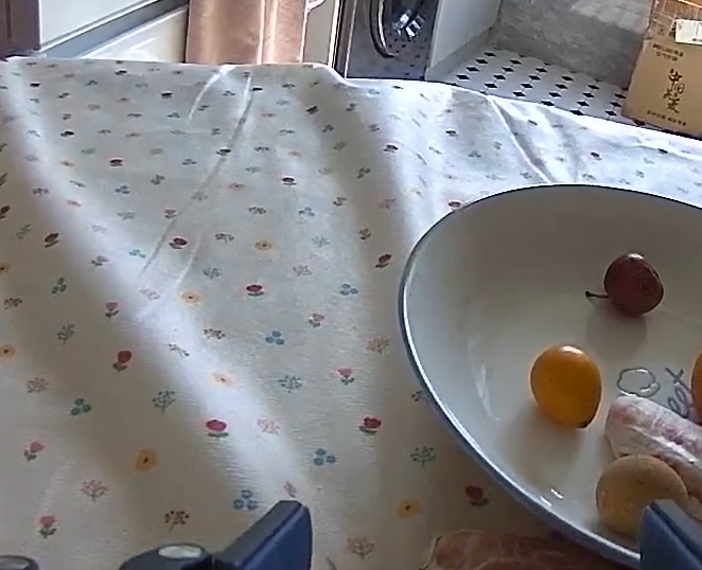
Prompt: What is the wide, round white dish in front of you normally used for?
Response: Holding or serving food

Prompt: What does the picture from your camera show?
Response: It shows a blue-rimmed white bowl with small fruits and other items in it, sitting on a flower-patterned tablecloth in a room.

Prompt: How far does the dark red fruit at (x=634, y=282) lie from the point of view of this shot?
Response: 11.8 inches

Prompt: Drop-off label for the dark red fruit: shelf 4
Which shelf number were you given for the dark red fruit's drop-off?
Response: Shelf 4

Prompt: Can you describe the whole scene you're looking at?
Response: I see a table covered with a white cloth printed with small colourful flowers. On the right is a white bowl with a blue rim, holding a dark red fruit with a stem, a smooth orange-yellow fruit and a few other items. Behind the table are a black-and-white patterned floor, a cardboard box and part of an appliance with a round door.

